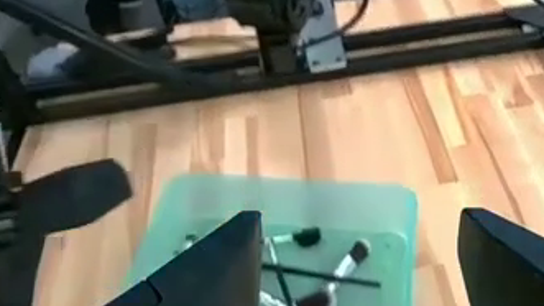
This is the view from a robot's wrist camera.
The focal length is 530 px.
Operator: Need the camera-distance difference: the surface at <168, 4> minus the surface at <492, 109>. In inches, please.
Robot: Close to 47.3 in.
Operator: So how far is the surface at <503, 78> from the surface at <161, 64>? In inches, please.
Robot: The distance is about 17.6 in.
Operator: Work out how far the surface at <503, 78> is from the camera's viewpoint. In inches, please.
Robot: Roughly 26.6 in.
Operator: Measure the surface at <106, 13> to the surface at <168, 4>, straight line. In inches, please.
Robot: About 20.9 in.
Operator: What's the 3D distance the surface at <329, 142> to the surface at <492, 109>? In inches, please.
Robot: Approximately 8.2 in.
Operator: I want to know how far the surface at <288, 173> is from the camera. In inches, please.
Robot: 24.7 in or so.
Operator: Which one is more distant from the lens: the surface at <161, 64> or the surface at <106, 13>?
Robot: The surface at <106, 13>, I'd say.
